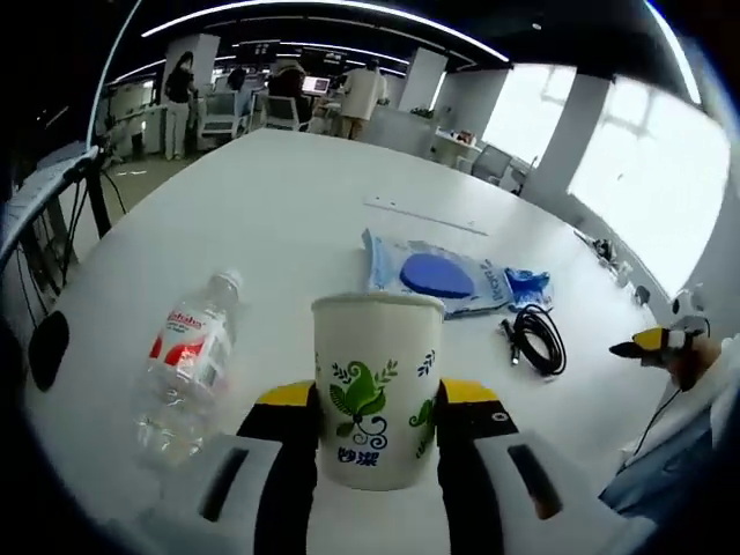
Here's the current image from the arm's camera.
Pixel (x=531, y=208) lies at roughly 100 centimetres from the camera.
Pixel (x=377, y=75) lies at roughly 195 centimetres from the camera.
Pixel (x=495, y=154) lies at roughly 256 centimetres from the camera.
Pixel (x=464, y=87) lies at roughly 423 centimetres from the camera.
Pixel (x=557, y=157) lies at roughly 211 centimetres from the camera.
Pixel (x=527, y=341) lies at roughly 26 centimetres from the camera.
